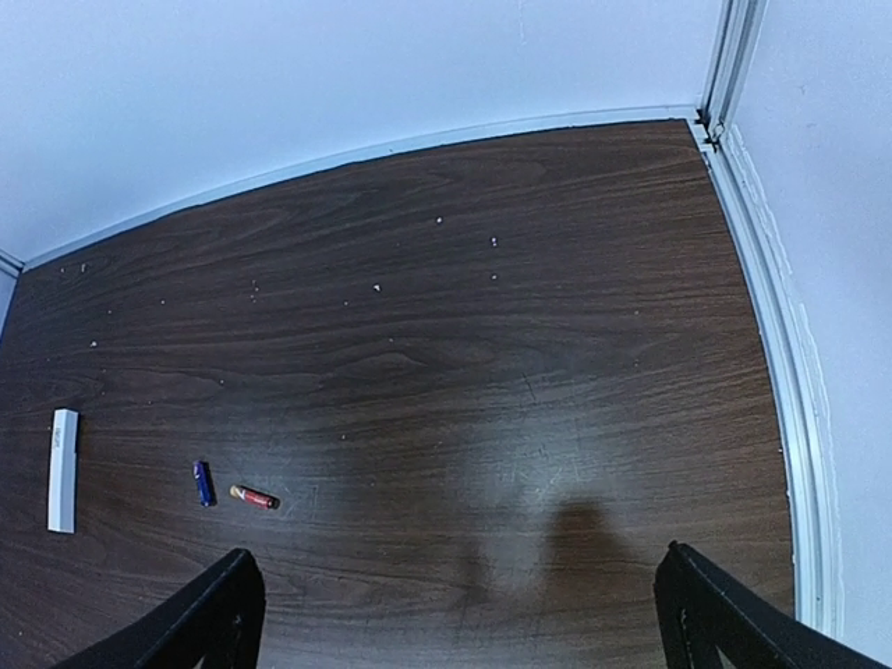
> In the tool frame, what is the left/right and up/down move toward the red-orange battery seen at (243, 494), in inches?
left 7.3 and down 7.6
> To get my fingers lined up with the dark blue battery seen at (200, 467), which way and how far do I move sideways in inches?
left 9.5
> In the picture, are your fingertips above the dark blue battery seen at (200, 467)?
no
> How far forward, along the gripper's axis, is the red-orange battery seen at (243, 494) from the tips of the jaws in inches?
8.6
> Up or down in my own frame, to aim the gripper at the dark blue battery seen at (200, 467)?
down
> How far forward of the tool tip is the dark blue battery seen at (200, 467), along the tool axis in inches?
9.6
